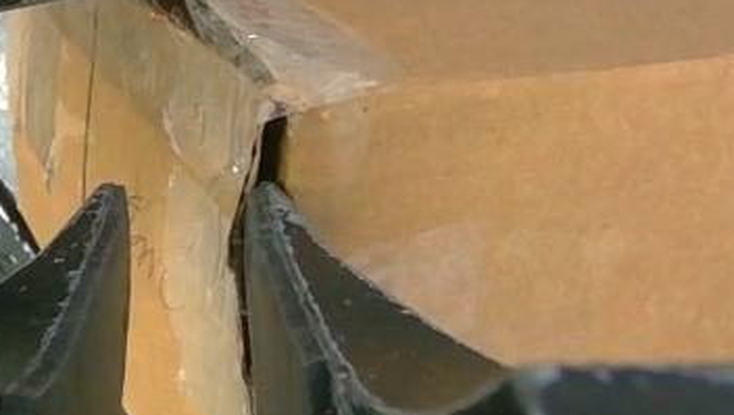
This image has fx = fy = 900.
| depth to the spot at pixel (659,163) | 19.8 cm |
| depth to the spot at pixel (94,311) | 9.6 cm |
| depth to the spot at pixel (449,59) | 17.3 cm |
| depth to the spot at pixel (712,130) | 20.2 cm |
